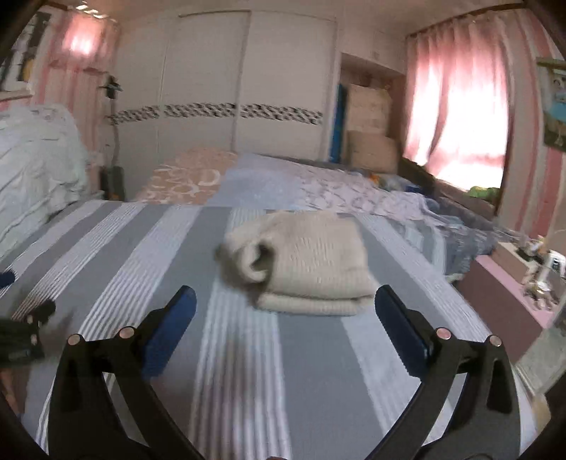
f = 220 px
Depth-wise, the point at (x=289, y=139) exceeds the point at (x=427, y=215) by 119.9cm.
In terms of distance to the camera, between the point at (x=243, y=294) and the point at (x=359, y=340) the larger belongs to the point at (x=243, y=294).
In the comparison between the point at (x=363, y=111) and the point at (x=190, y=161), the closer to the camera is the point at (x=190, y=161).
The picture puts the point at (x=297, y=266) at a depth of 26.0cm.
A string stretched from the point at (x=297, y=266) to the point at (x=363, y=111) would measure 270.3cm.
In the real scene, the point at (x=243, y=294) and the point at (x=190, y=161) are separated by 151.8cm, point to point.
